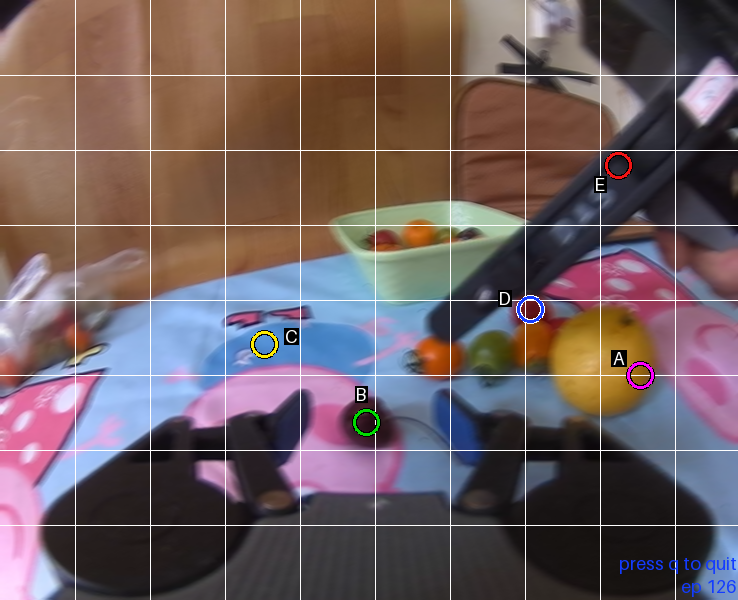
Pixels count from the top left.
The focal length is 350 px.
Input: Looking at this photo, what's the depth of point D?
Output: 23.2 centimeters
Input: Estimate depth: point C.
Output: 26.2 centimeters
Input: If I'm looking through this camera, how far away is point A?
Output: 14.0 centimeters
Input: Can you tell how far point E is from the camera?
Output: 6.7 centimeters
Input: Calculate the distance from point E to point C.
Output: 25.5 centimeters
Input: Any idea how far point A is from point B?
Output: 14.8 centimeters
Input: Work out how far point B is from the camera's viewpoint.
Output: 16.5 centimeters
